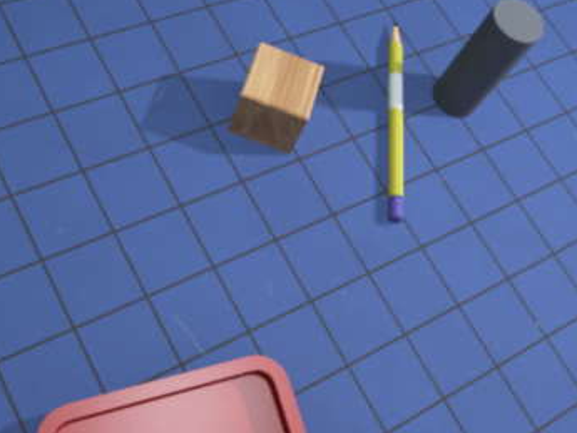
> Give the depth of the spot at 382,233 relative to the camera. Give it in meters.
0.335
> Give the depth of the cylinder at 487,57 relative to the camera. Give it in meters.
0.337
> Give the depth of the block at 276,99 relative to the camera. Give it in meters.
0.312
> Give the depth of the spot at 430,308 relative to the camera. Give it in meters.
0.324
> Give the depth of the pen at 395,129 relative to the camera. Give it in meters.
0.354
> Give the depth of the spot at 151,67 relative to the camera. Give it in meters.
0.340
